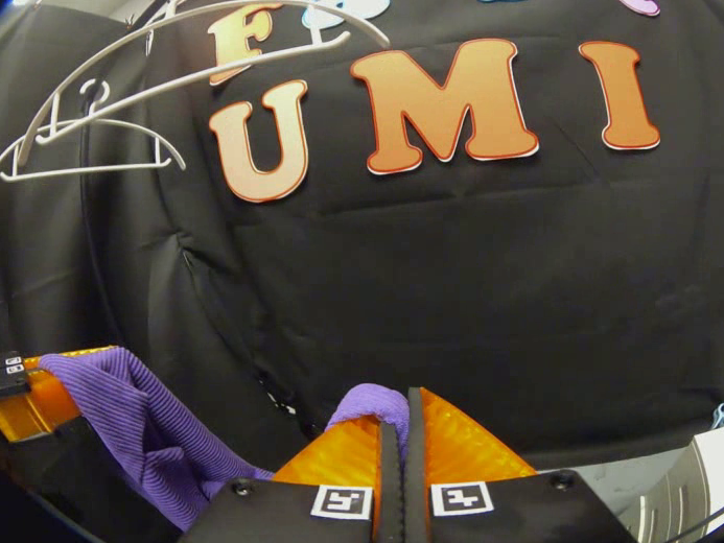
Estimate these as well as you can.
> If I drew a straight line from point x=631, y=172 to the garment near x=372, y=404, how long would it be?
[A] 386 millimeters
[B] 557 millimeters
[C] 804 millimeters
[C]
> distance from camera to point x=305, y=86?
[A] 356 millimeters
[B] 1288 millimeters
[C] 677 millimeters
[C]
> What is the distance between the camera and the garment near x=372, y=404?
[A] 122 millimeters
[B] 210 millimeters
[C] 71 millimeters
[A]
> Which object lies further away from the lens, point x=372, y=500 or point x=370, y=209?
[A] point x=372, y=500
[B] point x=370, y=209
[B]
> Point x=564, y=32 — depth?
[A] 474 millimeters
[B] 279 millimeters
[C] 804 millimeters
[A]
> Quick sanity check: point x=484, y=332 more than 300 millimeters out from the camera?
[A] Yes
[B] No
[A]
